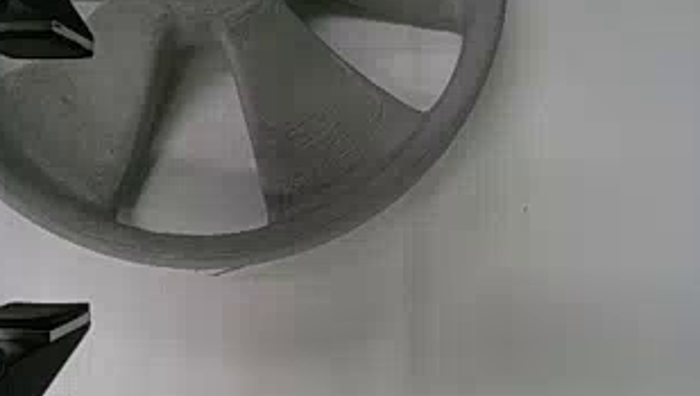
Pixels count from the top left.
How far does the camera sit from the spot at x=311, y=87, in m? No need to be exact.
About 0.24 m from the camera.
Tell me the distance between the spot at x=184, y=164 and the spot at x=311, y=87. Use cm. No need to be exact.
8 cm
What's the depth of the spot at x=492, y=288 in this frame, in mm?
Somewhere near 275 mm.
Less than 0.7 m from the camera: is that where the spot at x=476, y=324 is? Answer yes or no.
yes
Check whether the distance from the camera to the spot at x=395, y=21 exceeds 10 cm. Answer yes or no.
yes
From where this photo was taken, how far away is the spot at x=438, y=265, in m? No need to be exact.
I'd say 0.27 m.
